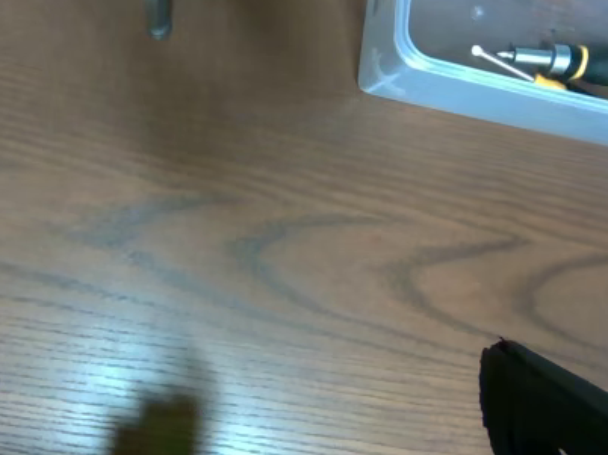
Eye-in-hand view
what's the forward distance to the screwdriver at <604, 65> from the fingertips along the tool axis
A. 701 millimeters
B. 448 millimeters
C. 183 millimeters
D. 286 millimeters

D.

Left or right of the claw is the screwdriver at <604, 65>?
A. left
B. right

B.

